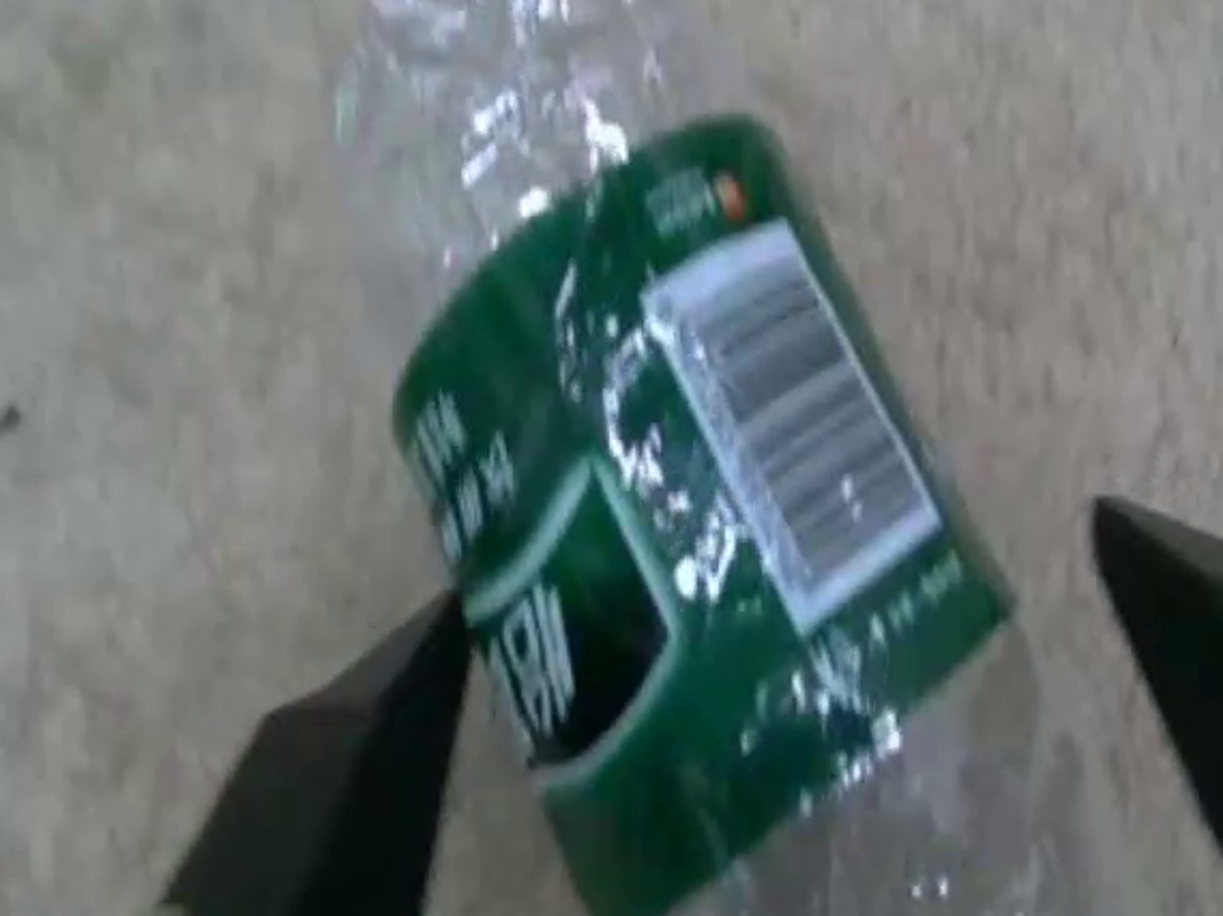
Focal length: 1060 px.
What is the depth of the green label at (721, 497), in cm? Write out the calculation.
True size: about 4.4 cm
Edge pixels: (470, 628), (902, 404)
Apparent size = sqrt((902 - 470)^2 + (628 - 404)^2) = 487 px
Depth = focal length * true size / apparent size = 1060 * 4.4 / 487 = 9.6 cm
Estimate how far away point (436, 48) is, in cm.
10.7
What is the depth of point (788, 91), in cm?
16.1
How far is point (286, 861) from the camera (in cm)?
8.7
